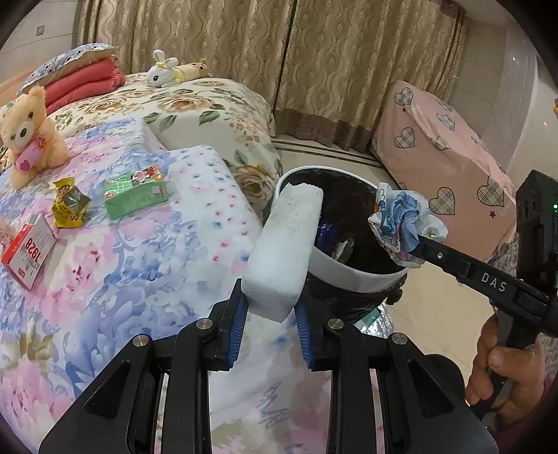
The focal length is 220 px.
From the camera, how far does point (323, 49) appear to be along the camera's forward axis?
119.2cm

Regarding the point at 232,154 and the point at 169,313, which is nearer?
the point at 169,313

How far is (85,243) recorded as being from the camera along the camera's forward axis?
0.622 ft

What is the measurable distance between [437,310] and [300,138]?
1.654m

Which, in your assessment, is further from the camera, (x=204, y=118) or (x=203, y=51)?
(x=203, y=51)

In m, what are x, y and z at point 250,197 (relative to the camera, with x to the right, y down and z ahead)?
(-0.057, -0.102, 0.676)

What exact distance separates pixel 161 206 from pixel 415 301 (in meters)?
1.039

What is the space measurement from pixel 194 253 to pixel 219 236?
3.5 cm

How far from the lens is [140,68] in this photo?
3.644ft

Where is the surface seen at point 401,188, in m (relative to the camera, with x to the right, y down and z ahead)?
(1.016, -0.317, 1.399)

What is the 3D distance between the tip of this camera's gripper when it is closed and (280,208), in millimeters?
48

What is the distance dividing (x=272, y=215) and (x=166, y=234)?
6.13 inches

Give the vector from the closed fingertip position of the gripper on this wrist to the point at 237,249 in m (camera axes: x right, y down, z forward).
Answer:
(-0.033, -0.014, 0.093)

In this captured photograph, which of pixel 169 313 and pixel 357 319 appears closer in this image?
pixel 169 313

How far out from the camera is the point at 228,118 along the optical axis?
0.569 m

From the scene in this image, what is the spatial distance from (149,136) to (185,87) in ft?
1.282

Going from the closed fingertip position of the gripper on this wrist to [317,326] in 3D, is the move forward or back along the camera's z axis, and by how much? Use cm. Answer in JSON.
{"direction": "back", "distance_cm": 5.1}

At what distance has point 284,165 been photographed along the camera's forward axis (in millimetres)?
1380

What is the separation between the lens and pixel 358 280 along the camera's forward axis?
0.620 feet

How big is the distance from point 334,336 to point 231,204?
0.741 ft

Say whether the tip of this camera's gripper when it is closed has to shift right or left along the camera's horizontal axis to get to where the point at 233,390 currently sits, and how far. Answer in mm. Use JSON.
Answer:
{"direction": "left", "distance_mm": 26}

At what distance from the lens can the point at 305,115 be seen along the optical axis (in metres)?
1.609

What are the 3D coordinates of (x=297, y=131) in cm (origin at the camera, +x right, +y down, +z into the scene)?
(24.9, -84.5, 170.9)

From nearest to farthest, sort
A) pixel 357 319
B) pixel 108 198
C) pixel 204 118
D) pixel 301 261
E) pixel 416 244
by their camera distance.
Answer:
1. pixel 301 261
2. pixel 416 244
3. pixel 108 198
4. pixel 357 319
5. pixel 204 118

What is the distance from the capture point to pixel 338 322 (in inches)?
3.11

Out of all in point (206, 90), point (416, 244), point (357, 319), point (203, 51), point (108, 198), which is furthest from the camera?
point (203, 51)

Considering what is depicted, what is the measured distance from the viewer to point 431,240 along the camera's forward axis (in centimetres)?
14.4
